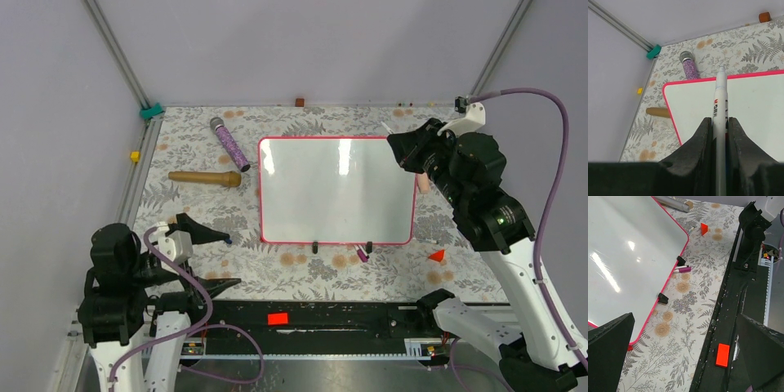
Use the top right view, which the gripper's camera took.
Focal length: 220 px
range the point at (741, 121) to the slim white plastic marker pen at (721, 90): 10.4 inches.
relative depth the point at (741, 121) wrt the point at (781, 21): -10.3 inches.
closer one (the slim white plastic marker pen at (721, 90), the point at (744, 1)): The slim white plastic marker pen at (721, 90).
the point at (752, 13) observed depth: 27.8 inches.
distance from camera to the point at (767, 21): 27.0 inches.
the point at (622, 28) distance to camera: 38.2 inches.
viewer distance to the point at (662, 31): 37.0 inches.
